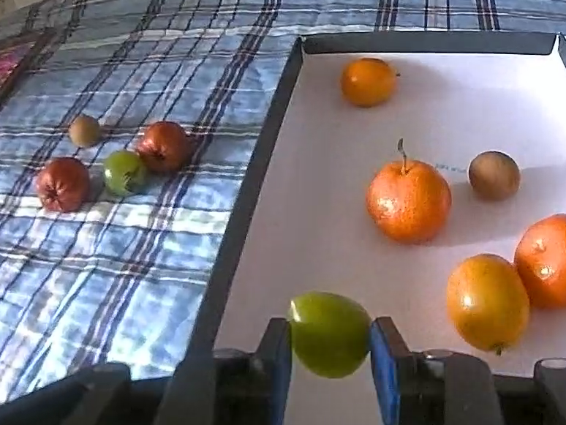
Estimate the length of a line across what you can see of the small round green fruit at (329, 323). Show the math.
True size: about 2.3 cm
Edge pixels: (329, 292), (329, 378)
Size in the image = 378 - 292 = 86 px
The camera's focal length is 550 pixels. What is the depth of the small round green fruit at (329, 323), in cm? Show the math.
Distance = focal length * true size / size in the image = 550 * 2.3 / 86 = 14.7 cm
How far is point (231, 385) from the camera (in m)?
0.091
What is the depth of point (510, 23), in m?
0.424
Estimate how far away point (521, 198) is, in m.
0.273
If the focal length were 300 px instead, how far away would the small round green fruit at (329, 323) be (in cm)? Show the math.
Distance = focal length * true size / size in the image = 300 * 2.3 / 86 = 8.0 cm
